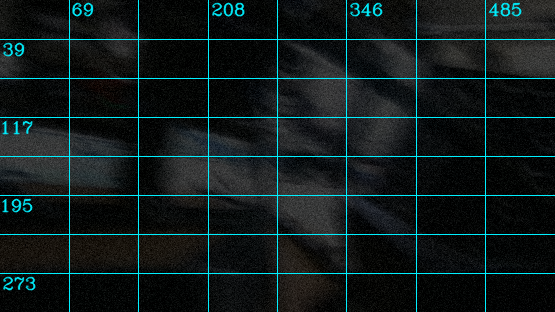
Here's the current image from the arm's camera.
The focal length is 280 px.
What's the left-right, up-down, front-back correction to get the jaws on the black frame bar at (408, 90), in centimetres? You'd move 2.5 cm right, 4.5 cm up and 1.4 cm back.
